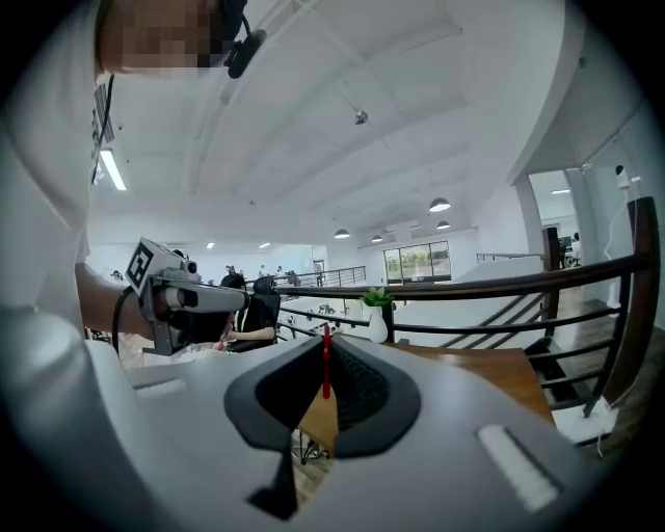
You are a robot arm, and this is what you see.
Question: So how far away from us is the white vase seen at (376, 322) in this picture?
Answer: About 3.0 ft.

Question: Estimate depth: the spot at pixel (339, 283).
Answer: About 24.7 ft.

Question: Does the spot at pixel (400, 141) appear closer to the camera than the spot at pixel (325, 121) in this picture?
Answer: No.

